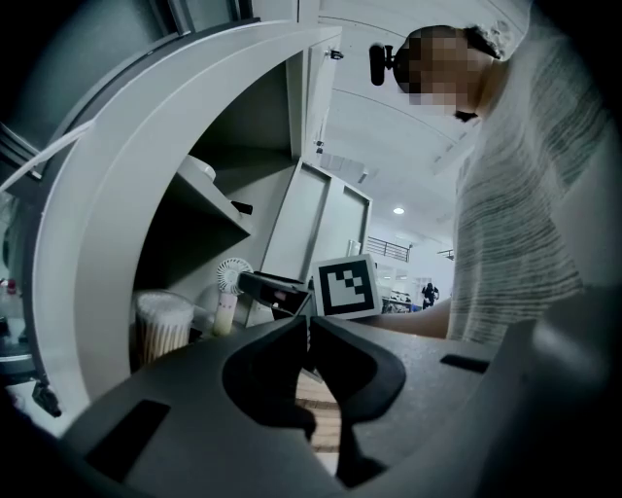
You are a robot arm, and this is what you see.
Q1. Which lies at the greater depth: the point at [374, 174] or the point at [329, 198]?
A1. the point at [374, 174]

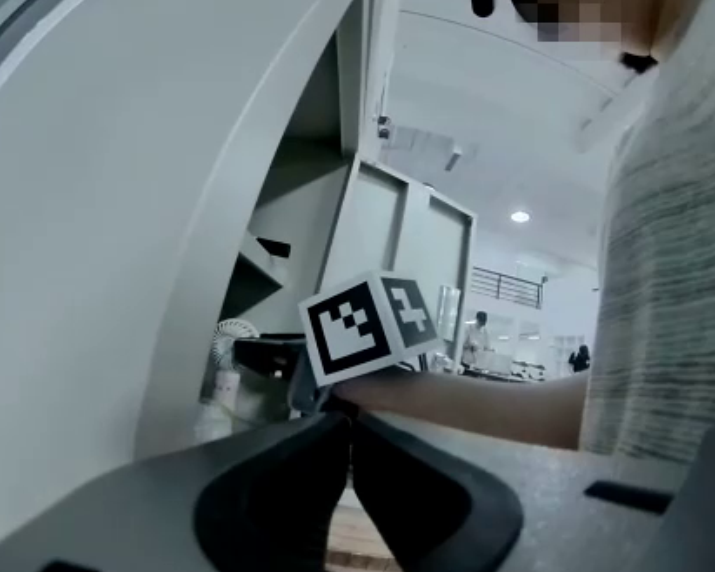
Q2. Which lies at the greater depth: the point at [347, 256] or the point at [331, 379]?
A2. the point at [347, 256]

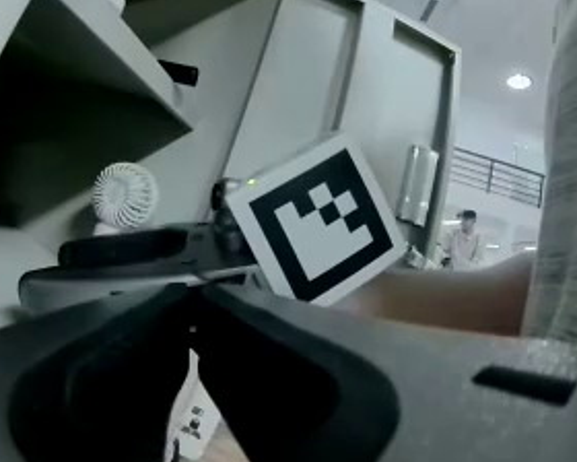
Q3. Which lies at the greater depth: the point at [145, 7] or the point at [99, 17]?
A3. the point at [145, 7]

